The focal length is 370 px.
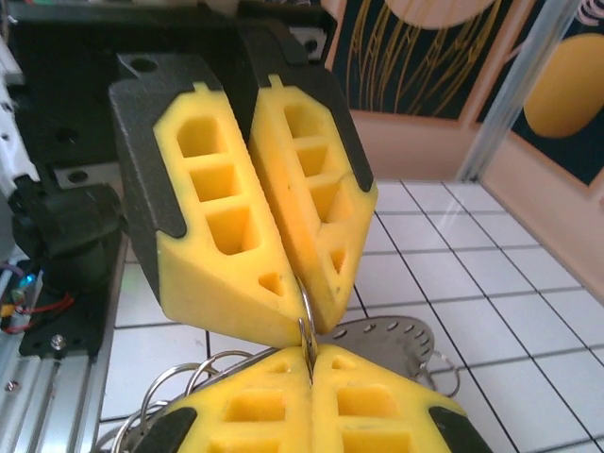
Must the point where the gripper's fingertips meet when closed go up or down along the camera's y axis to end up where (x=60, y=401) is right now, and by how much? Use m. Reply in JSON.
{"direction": "down", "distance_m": 0.123}

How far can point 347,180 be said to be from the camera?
0.319 ft

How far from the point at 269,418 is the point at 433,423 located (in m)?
0.031

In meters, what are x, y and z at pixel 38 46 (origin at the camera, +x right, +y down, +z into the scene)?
(-0.060, -0.042, 0.084)

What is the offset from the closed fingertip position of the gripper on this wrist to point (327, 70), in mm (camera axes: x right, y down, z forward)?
(5, -81, 14)

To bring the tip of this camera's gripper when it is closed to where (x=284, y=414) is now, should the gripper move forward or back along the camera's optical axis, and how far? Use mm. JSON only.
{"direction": "back", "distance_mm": 30}

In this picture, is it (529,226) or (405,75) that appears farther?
(529,226)

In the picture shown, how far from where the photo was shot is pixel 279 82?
99 mm

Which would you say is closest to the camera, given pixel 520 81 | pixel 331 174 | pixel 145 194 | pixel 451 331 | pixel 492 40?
pixel 145 194

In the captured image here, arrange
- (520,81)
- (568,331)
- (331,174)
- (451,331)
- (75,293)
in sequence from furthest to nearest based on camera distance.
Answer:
(520,81) > (568,331) > (451,331) > (75,293) > (331,174)

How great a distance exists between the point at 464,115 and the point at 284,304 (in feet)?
2.733

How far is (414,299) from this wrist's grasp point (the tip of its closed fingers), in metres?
0.456

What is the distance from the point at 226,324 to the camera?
3.54 inches

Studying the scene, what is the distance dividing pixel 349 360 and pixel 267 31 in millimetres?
91

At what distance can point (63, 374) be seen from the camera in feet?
1.172

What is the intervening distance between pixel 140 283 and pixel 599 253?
725 mm

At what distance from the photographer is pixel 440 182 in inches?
31.25

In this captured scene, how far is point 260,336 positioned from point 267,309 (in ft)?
0.041

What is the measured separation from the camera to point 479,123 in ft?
2.664

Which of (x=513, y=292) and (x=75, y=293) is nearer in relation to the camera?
(x=75, y=293)

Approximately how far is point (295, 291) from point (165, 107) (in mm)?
51

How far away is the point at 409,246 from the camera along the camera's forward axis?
23.82 inches

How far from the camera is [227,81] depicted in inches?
4.39

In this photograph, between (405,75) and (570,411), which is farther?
(405,75)

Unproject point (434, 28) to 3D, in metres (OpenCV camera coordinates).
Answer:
(0.237, -0.359, 0.658)

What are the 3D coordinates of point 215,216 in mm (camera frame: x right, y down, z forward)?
(-19, -3, 82)

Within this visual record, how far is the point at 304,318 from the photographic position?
0.083 m
